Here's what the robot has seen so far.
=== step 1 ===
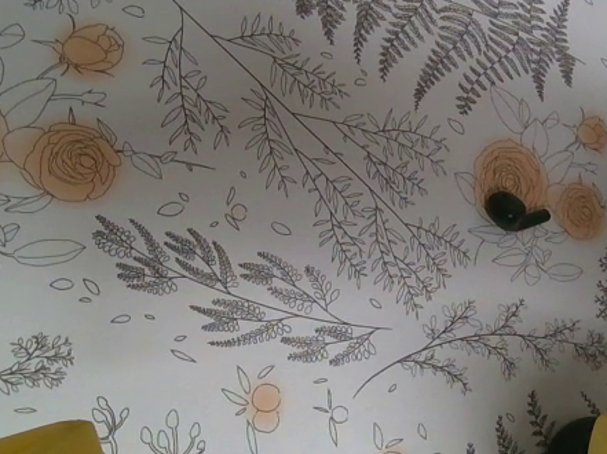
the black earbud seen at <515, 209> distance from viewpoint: 22 centimetres
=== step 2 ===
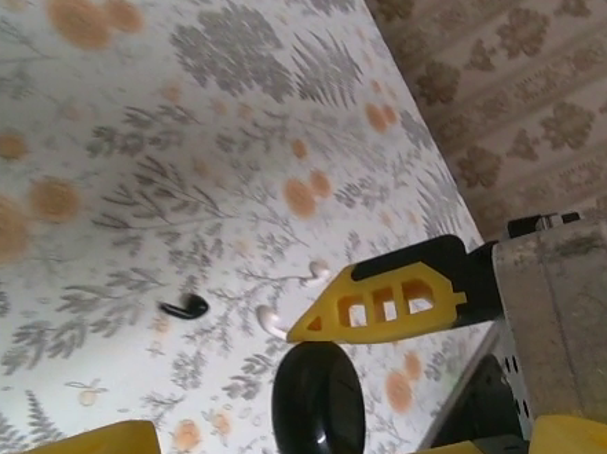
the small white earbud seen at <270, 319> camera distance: 41 centimetres
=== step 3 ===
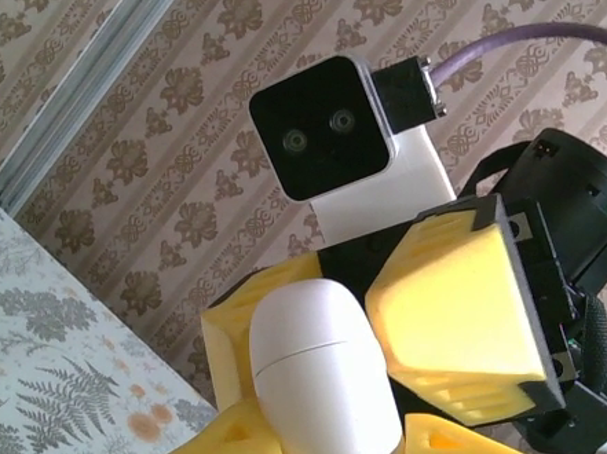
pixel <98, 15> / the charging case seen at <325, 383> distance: 81 centimetres
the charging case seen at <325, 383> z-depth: 8 centimetres
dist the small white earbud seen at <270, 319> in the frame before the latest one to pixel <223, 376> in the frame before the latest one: 6 centimetres
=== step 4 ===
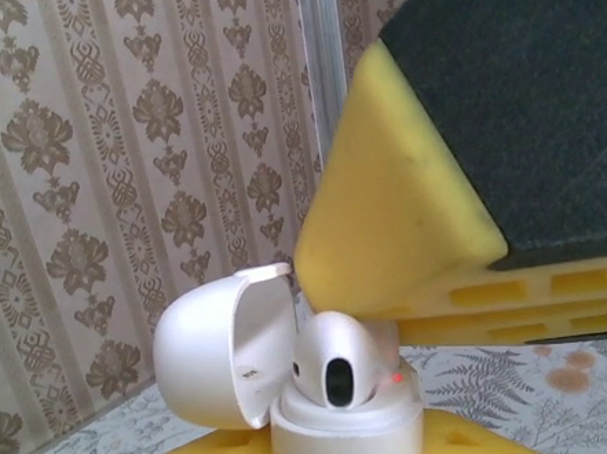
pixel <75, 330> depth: 60 centimetres
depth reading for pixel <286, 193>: 82 centimetres
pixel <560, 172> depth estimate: 5 centimetres
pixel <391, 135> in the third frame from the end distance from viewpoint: 67 centimetres
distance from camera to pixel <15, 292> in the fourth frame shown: 55 centimetres
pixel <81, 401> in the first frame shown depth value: 18 centimetres
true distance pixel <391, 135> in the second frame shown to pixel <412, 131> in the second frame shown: 6 centimetres
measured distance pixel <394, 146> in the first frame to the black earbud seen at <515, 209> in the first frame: 6 centimetres
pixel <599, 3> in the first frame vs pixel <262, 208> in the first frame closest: pixel <262, 208> in the first frame
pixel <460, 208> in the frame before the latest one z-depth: 15 centimetres
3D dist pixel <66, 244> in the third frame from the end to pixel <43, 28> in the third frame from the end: 15 centimetres
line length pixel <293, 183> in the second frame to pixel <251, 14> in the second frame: 18 centimetres
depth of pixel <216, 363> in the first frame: 19 centimetres
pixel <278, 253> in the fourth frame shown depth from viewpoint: 82 centimetres
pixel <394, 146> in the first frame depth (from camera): 22 centimetres
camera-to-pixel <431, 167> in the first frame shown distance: 22 centimetres
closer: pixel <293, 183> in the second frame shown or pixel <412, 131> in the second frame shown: pixel <293, 183> in the second frame shown
